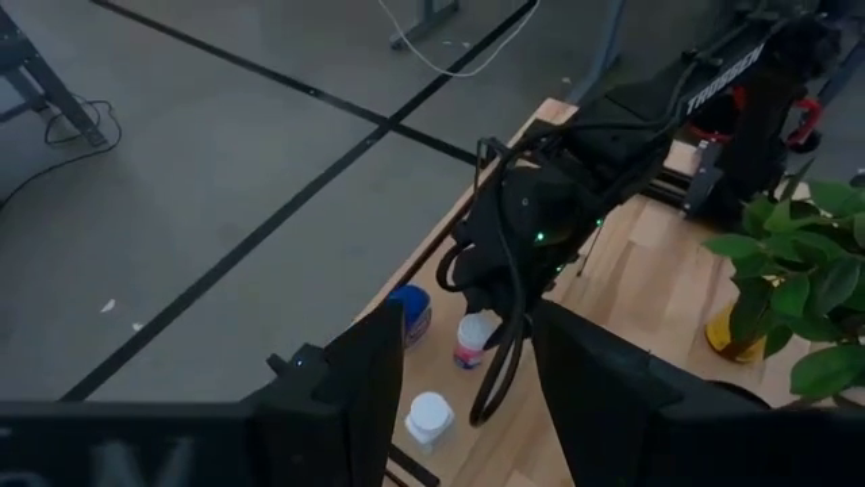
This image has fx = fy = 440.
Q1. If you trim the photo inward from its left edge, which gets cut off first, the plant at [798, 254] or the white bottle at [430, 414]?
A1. the white bottle

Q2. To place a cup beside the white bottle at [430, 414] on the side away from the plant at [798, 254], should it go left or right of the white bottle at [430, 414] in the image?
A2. left

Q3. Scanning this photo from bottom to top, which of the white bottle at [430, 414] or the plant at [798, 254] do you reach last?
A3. the plant

